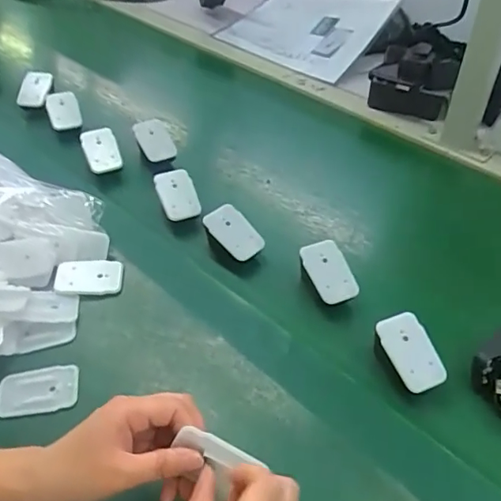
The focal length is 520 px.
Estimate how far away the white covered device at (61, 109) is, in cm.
75.2
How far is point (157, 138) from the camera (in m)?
0.710
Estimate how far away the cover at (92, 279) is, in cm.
55.5
